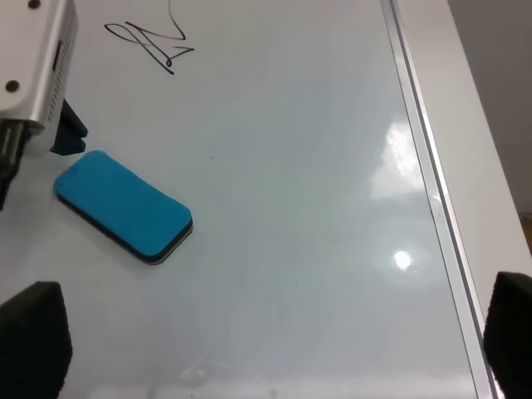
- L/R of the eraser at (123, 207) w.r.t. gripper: left
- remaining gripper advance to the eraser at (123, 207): 26.2 cm
